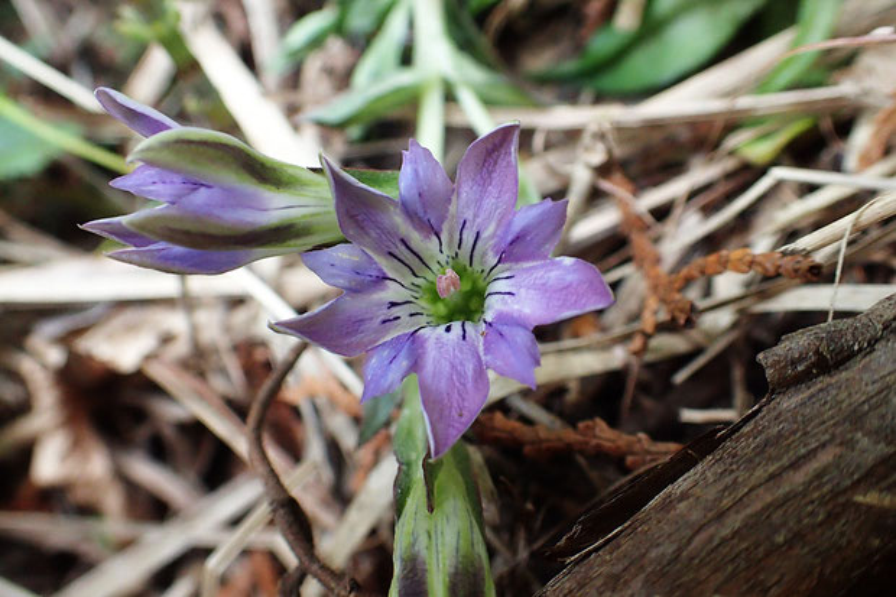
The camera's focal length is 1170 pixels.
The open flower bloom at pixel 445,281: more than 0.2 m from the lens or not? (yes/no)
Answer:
No
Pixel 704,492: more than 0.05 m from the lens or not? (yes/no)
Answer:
Yes
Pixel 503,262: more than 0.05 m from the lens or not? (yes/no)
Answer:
Yes
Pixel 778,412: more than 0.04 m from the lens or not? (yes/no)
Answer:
Yes
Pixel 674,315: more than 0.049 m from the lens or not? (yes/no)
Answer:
Yes
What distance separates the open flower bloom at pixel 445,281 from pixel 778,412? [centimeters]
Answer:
Approximately 2.7 cm
